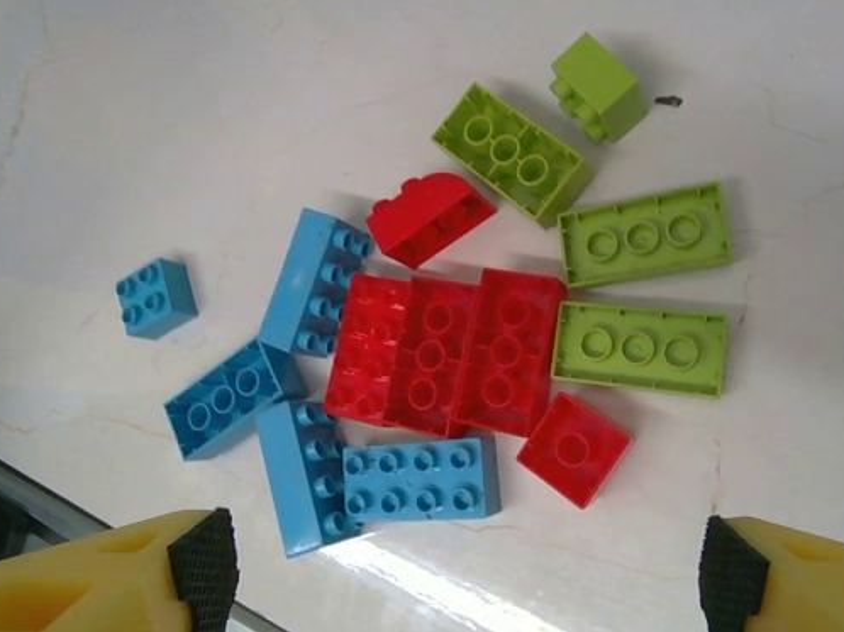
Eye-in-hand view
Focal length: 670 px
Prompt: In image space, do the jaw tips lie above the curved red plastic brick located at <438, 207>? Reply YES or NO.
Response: NO

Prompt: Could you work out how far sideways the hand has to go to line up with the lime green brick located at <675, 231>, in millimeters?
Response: 82 mm right

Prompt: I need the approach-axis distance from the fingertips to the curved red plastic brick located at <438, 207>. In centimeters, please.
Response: 19.6 cm

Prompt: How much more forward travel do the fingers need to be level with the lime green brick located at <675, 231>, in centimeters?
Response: 17.9 cm

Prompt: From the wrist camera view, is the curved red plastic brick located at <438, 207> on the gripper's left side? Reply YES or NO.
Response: YES

